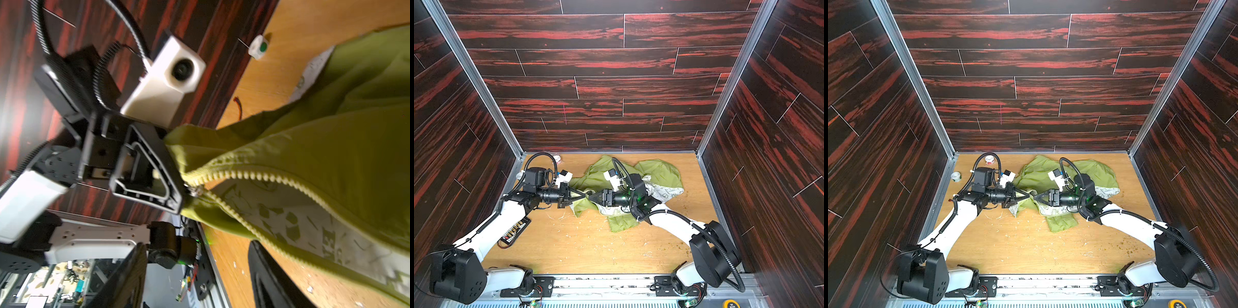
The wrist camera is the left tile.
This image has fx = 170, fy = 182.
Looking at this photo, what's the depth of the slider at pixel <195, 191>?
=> about 11.4 centimeters
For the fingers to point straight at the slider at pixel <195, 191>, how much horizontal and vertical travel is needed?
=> right 0.2 centimeters; up 1.5 centimeters
